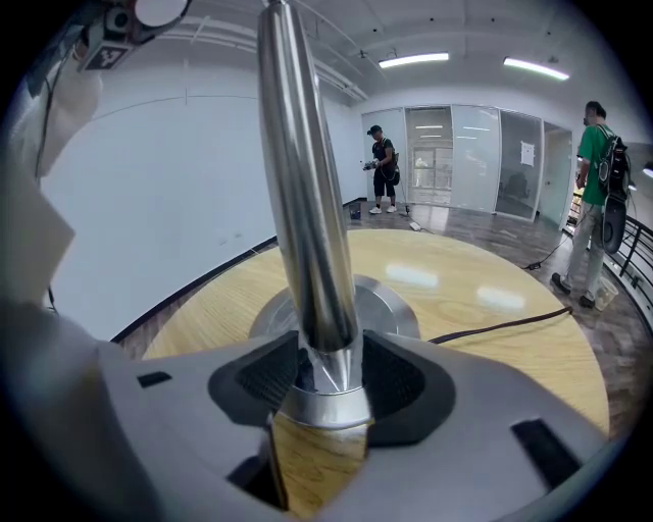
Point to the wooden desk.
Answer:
(491, 335)

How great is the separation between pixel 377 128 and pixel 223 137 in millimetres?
2612

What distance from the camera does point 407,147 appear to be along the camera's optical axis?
10.507ft

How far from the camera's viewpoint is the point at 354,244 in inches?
14.02

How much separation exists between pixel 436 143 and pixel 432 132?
0.300 meters

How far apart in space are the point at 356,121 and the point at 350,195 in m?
2.176

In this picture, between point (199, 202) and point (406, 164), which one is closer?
point (199, 202)

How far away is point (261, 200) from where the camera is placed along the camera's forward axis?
2216mm

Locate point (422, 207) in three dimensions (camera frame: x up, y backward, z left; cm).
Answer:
(120.9, -329.0, -232.5)

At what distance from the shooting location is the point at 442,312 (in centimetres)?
16.4

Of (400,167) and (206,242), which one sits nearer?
(206,242)

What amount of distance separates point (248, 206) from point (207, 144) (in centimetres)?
103.6

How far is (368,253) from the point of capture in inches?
12.29

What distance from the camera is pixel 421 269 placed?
0.242m

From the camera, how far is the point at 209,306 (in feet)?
0.693

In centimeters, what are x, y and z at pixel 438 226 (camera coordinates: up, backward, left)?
(49.8, -218.0, -182.2)

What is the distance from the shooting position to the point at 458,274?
21.4 centimetres

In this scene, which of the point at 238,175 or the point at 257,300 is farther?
the point at 238,175
